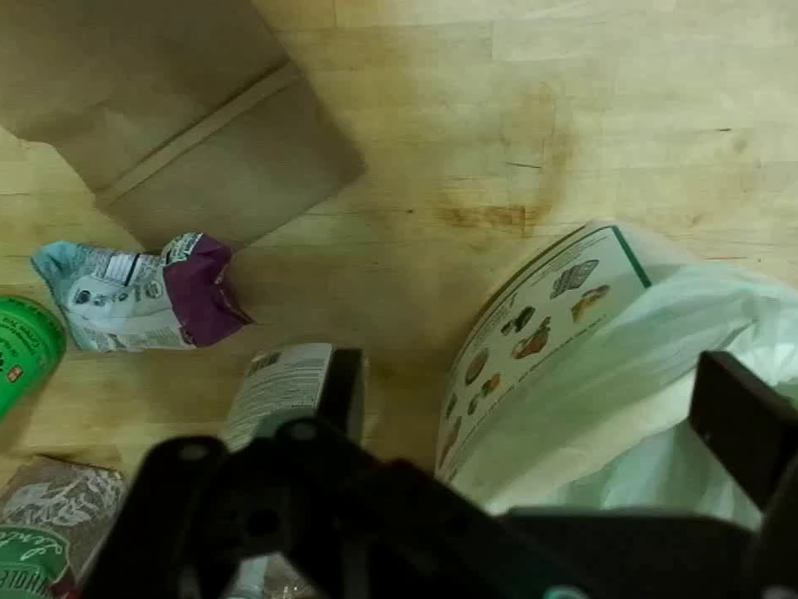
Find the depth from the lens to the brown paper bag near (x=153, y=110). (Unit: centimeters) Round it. 38 cm
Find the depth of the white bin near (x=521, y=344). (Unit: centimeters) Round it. 36 cm
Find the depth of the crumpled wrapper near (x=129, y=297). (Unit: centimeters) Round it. 39 cm
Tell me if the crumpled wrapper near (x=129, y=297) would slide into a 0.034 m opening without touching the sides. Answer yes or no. no
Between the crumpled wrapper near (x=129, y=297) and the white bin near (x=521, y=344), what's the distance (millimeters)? 249 mm
